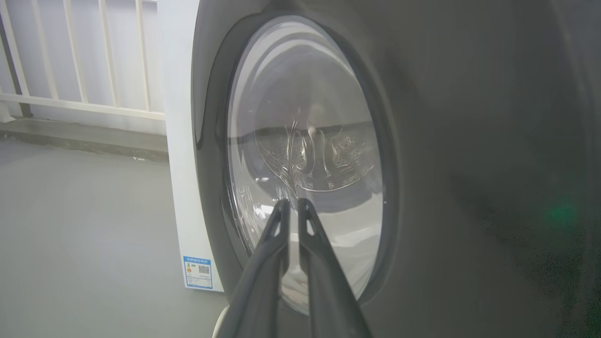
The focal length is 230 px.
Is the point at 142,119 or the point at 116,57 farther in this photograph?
the point at 142,119

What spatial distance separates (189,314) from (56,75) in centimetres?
149.6

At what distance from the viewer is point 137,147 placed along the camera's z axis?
4.182 feet

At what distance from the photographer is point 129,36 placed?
3.603 ft

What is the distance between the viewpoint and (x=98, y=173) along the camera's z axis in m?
1.108

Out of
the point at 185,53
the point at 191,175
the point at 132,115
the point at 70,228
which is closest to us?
the point at 185,53

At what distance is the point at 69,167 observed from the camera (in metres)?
1.112

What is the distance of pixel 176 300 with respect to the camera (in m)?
0.601

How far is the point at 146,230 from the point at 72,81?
104.7 cm

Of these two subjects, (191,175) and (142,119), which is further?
(142,119)

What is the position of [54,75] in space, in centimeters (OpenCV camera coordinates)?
(-132.8, -55.8, 117.0)

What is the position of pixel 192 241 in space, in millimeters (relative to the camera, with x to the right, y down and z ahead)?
(-253, 145, 535)

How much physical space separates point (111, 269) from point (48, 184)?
0.683m

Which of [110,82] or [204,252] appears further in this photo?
[110,82]

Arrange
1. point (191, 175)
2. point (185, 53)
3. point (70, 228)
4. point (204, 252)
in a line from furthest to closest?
point (70, 228) > point (204, 252) > point (191, 175) > point (185, 53)

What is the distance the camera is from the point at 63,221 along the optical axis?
2.593 ft

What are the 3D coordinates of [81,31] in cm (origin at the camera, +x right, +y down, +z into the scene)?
(-108.4, -73.2, 107.9)

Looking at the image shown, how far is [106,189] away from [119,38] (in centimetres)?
74.7

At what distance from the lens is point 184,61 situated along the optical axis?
376 mm

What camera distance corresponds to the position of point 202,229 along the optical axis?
0.520m

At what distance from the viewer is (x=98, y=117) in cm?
136.7

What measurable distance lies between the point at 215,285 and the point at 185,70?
0.508 metres

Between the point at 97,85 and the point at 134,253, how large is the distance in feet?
3.447
